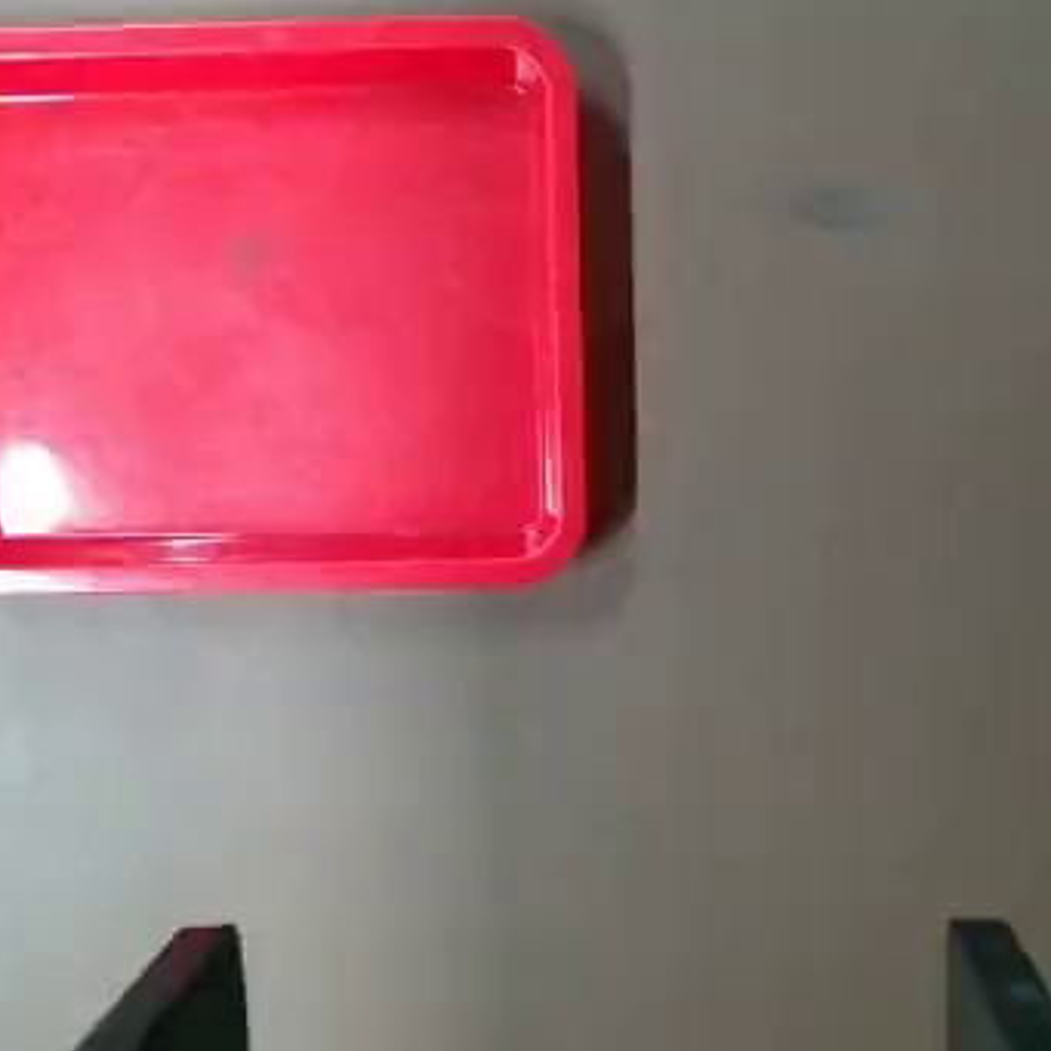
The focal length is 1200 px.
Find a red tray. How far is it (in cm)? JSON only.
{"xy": [229, 300], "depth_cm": 58.6}
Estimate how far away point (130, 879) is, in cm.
62.6
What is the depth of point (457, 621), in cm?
60.7
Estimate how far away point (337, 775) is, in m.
0.62
